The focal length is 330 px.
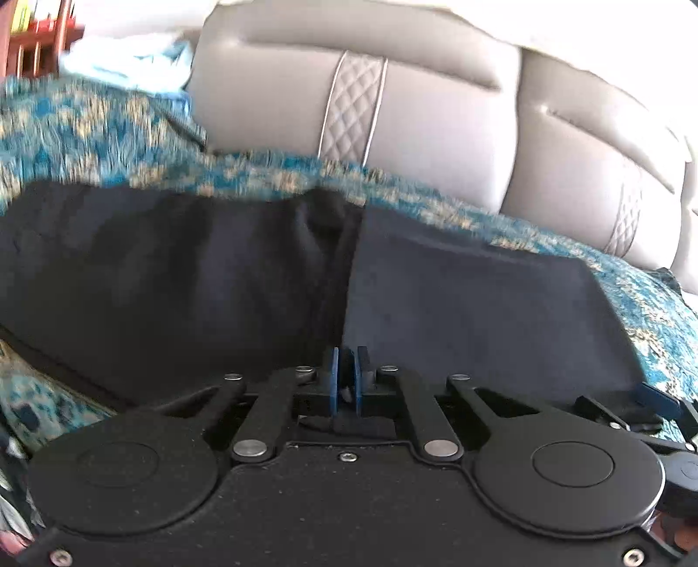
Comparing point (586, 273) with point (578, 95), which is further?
point (578, 95)

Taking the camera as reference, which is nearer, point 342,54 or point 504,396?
point 504,396

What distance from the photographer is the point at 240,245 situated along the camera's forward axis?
9.89 inches

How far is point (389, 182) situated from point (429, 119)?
0.149m

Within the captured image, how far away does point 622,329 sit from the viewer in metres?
0.248

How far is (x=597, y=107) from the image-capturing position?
0.513m

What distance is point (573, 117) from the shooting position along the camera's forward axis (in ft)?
1.768

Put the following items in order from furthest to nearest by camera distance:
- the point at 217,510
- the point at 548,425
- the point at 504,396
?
1. the point at 504,396
2. the point at 548,425
3. the point at 217,510

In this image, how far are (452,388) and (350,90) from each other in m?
0.562

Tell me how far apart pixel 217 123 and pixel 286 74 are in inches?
6.40

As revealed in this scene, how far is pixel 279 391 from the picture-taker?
8.6 cm

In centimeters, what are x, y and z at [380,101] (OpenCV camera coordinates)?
(5.7, -31.0, 52.3)

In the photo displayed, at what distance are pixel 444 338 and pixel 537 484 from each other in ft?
0.574

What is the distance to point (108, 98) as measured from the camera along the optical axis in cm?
37.1

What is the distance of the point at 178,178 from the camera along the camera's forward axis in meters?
0.397

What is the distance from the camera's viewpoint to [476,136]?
0.547 metres

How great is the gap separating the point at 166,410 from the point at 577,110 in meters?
0.832

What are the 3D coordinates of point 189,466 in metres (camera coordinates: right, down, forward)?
(-0.031, 0.037, 0.050)

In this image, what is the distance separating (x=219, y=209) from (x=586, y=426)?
0.300 m

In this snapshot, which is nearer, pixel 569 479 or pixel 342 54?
pixel 569 479

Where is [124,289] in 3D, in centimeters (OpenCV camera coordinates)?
(-16.1, 1.0, 19.5)

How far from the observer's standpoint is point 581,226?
581 millimetres

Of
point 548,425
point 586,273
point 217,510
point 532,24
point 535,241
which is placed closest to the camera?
point 217,510
